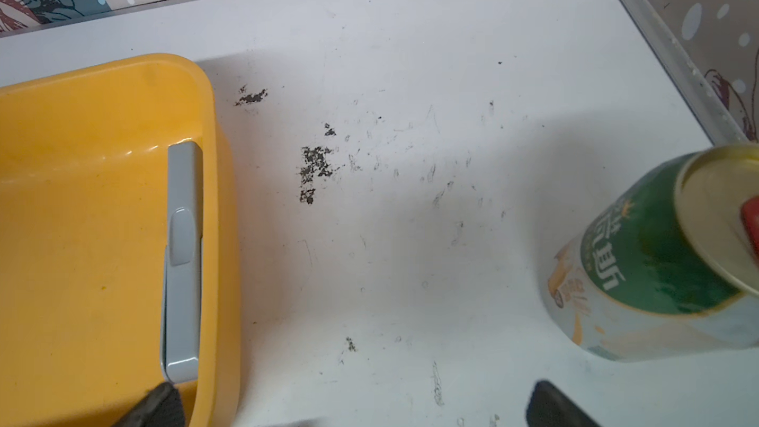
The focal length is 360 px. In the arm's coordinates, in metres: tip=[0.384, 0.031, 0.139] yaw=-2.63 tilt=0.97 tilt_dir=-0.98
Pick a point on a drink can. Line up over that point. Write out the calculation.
Drink can: at (707, 257)
Where the gripper would land: (382, 404)
Gap right in the picture ≈ 0.108 m
Gap up in the picture ≈ 0.037 m
Picture right, in the arm's axes = (cos(yaw), sin(yaw)) = (cos(-2.63), sin(-2.63)) = (-0.872, -0.490)
Picture up, in the arm's axes = (-sin(yaw), cos(yaw)) = (0.490, -0.872)
Move = gap right × picture right + gap up × picture up = 0.108 × (-0.872, -0.490) + 0.037 × (0.490, -0.872) = (-0.076, -0.085) m
New position = tip + move = (0.384, 0.031) + (-0.076, -0.085) = (0.308, -0.054) m
Distance to move = √((-0.076)² + (-0.085)²) = 0.114 m
Lined up before moving (within 0.02 m)? 0.114 ≥ 0.02, so no
